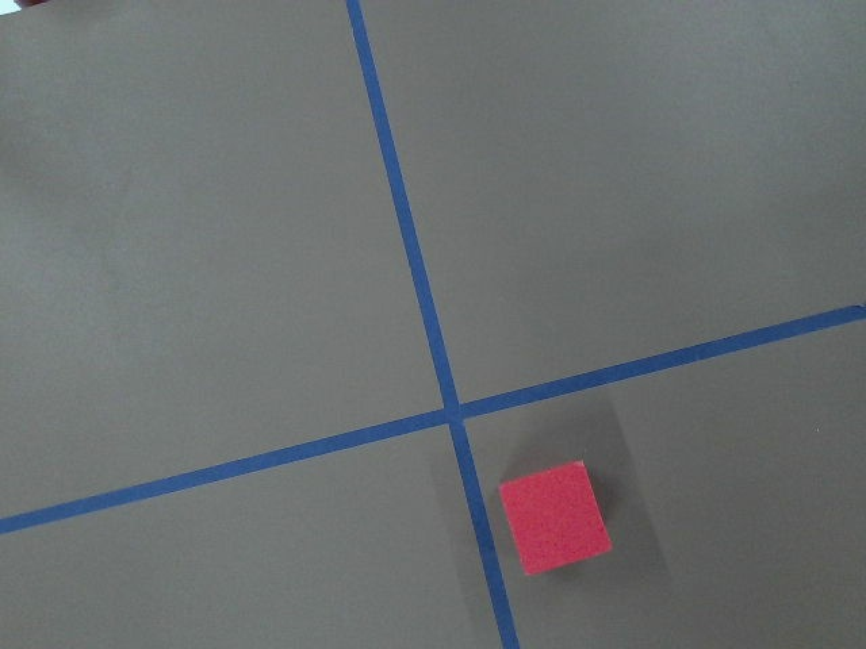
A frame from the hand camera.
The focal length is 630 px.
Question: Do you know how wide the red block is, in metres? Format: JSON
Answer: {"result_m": 0.049}

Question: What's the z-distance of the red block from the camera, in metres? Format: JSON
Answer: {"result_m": 0.343}

